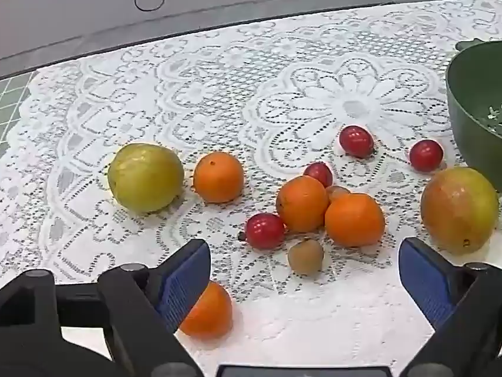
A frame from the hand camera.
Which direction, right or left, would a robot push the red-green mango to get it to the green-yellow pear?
left

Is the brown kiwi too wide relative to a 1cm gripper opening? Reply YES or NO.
YES

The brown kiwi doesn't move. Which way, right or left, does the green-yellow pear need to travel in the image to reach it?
right

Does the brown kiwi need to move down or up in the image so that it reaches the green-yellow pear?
up

